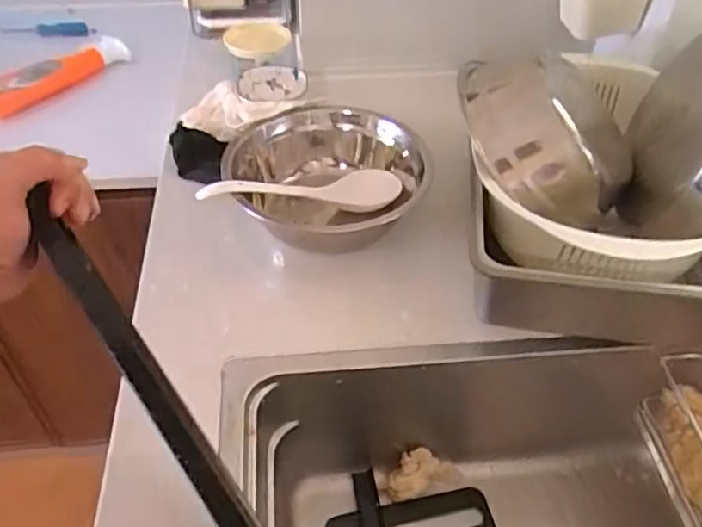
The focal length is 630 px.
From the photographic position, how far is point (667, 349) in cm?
56.0

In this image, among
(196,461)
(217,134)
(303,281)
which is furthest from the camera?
(217,134)

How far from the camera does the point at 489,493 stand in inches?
25.82

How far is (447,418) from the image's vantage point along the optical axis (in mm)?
624

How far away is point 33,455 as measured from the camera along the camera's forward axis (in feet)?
4.50

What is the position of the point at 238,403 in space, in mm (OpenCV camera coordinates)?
(-95, 118, 528)

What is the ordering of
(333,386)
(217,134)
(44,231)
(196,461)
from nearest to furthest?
(196,461) → (44,231) → (333,386) → (217,134)

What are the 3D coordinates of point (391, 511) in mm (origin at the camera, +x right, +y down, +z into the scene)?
(42, 252, 639)

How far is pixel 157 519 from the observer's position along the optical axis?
17.89 inches

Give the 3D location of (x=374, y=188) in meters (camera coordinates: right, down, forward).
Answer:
(0.026, -0.081, 0.677)

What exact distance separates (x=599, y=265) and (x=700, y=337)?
11.0cm

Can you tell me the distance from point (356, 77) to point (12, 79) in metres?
0.51

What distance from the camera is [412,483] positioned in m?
0.63

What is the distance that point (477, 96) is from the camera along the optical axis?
565mm

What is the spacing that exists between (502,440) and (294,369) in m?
0.24

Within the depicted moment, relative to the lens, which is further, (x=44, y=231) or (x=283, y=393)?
(x=283, y=393)

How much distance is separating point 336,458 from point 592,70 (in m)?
0.49

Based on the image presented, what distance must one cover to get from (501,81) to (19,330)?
0.96m

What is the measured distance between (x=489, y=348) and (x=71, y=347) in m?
0.88

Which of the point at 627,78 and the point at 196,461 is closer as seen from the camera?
the point at 196,461

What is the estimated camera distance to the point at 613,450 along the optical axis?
2.212ft

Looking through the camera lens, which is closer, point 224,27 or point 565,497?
point 565,497

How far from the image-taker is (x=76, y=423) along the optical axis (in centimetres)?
127.8
